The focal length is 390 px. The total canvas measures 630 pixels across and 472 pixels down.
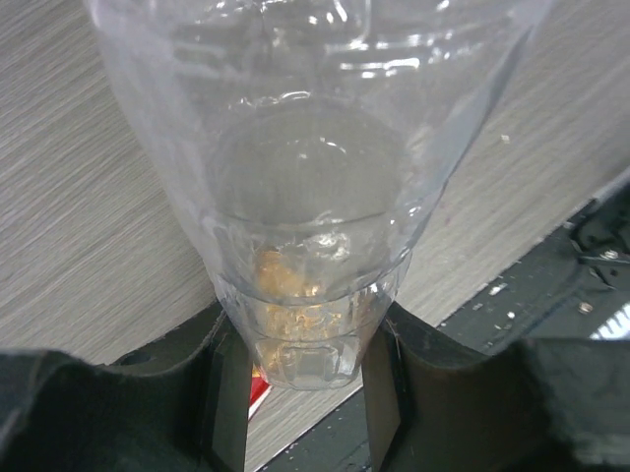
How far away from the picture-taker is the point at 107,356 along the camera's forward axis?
0.993 feet

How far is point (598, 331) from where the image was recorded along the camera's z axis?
36.6cm

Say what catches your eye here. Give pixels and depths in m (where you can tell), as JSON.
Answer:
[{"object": "black mat", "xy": [551, 295], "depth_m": 0.359}, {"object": "clear bottle", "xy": [305, 177]}]

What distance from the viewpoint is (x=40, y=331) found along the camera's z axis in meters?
0.29

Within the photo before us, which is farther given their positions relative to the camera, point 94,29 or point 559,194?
point 559,194

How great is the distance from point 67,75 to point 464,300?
375 millimetres

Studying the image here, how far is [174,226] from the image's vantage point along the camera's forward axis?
0.31 meters

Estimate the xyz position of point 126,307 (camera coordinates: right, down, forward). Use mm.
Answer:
(-150, 55, 304)

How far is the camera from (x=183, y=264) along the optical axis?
31.0cm

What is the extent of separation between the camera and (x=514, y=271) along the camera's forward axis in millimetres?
354

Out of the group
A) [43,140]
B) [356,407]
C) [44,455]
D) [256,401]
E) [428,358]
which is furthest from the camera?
[356,407]

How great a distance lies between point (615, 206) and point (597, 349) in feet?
1.37

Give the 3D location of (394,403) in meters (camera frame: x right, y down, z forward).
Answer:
(0.016, 0.033, 0.078)

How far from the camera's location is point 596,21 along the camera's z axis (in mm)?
360

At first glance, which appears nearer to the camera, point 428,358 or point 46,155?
point 428,358

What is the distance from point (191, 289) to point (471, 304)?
0.801 ft

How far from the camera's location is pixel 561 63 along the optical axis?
1.167 ft

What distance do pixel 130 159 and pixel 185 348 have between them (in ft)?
0.86
